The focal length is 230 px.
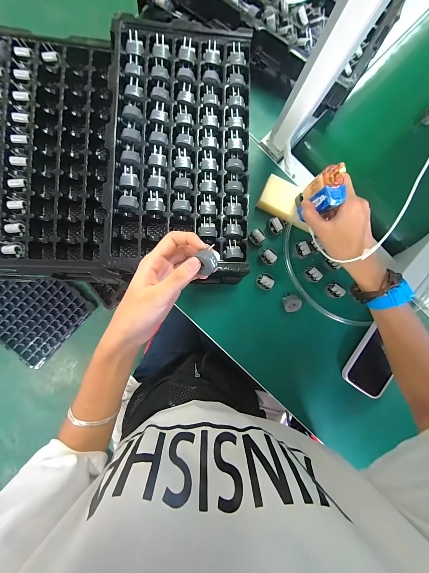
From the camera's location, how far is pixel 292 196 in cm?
37.1

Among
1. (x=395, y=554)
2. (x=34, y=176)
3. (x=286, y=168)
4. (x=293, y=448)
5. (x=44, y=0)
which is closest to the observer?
(x=395, y=554)

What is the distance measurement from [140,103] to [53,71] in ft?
0.497

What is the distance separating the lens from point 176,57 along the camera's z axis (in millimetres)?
333

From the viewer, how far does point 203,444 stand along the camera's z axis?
0.871 ft

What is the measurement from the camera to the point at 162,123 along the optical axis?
326mm

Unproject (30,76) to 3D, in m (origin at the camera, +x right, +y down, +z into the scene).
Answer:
(-0.268, -0.306, 0.334)

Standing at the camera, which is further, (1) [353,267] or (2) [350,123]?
(2) [350,123]

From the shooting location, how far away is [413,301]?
416mm

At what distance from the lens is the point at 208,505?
0.687ft

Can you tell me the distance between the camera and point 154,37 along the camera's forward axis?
0.324 meters

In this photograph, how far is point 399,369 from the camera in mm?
325

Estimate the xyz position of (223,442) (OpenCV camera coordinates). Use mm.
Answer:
(11, 185, 271)

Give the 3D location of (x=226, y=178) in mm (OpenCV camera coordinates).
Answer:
(18, -157, 332)

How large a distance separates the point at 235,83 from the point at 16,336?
1264 mm

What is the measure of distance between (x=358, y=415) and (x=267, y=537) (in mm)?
279

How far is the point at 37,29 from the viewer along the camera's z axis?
1.377 metres

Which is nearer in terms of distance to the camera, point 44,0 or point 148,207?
point 148,207

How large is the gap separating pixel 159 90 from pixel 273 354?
17.16 inches

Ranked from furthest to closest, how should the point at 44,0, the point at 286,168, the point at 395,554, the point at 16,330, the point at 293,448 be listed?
the point at 44,0 → the point at 16,330 → the point at 286,168 → the point at 293,448 → the point at 395,554

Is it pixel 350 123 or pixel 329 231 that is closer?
pixel 329 231

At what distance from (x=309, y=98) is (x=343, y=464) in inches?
18.33

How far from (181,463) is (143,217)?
29.7 cm
